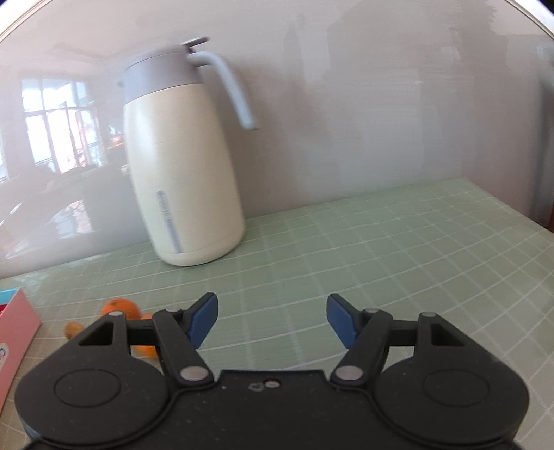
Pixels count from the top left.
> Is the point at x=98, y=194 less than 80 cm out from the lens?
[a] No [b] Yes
b
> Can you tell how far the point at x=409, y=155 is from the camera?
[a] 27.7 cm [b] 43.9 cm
b
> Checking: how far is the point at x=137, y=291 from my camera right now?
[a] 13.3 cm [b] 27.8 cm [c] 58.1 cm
b
